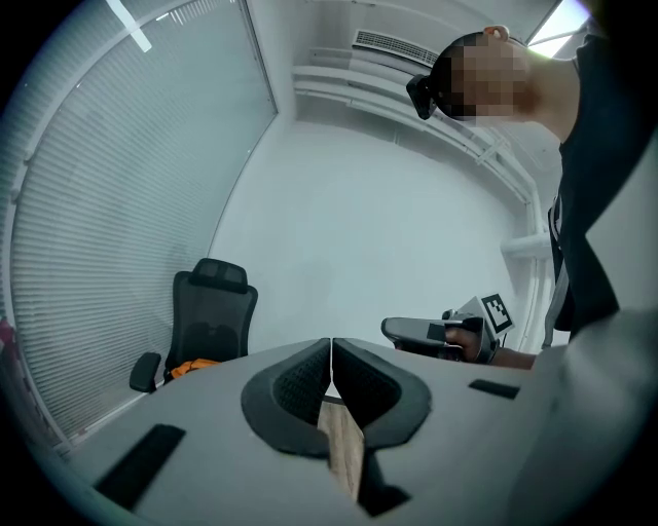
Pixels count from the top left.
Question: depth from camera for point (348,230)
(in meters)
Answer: 1.26

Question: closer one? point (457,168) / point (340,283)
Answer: point (340,283)

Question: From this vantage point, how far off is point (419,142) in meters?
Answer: 1.43

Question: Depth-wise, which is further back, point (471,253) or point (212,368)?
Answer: point (471,253)

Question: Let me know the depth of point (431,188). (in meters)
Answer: 1.35

